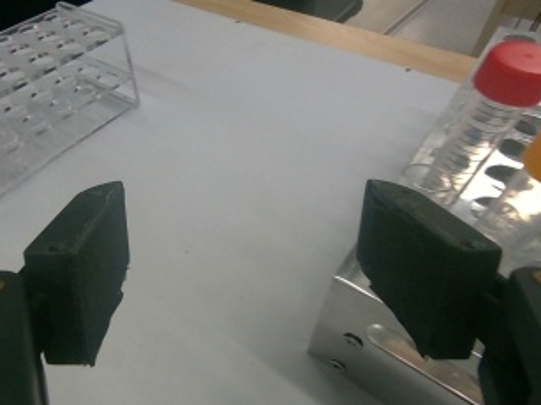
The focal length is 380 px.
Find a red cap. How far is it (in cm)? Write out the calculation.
Pixel: (520, 67)
Edges: (499, 101), (537, 44)
Size in the image = √((537 - 499)² + (101 - 44)²) = 69 px
True size ≈ 2.1 cm
Distance = focal length · true size / size in the image = 380 · 2.1 / 69 = 11.6 cm
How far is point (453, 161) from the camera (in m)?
0.146
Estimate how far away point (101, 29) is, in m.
0.291
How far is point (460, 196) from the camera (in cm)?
15.7
